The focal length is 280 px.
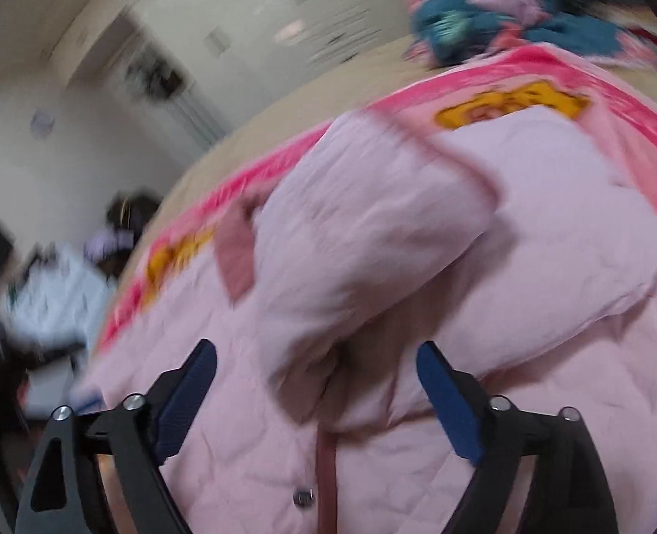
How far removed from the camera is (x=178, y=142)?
2689 mm

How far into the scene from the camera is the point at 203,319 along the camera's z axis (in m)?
0.273

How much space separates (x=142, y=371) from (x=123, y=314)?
10.13 inches

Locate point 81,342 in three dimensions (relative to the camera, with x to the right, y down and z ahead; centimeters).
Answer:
(-124.9, 38.7, 98.9)

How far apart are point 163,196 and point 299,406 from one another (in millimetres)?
3059

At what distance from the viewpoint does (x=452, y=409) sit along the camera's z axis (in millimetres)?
75

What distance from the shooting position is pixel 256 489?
5.17 inches

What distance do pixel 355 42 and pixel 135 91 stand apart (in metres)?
2.333

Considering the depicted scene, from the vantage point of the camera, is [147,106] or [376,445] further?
[147,106]

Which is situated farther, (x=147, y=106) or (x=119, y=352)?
(x=147, y=106)

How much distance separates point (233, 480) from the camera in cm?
14.2

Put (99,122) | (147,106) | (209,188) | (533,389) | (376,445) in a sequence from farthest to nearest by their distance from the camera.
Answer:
(147,106), (99,122), (209,188), (376,445), (533,389)

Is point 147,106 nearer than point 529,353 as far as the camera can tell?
No

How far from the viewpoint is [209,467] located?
15.6 centimetres

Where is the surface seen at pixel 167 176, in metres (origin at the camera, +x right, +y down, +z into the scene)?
(-1.811, -1.034, 2.715)

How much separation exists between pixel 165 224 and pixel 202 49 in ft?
6.209

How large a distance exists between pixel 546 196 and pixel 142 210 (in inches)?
89.29

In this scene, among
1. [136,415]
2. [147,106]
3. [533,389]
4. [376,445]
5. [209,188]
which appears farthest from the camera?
[147,106]

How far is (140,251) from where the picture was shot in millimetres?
784

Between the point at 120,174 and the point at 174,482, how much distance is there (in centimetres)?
282.0

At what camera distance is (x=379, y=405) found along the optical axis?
12.9 centimetres

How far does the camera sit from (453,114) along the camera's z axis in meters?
0.315

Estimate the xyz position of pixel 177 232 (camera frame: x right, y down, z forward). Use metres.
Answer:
(-0.301, -0.071, 0.509)
